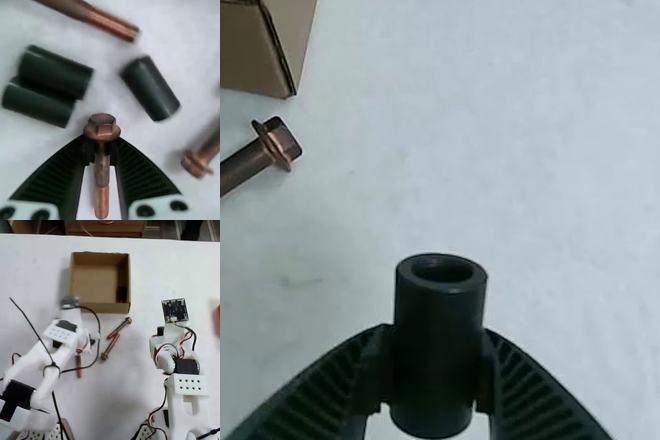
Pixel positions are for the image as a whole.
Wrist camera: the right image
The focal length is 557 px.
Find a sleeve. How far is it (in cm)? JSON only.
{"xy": [438, 302], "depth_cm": 11.6}
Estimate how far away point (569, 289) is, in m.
0.201
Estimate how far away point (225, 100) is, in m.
0.208
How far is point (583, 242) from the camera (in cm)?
20.6
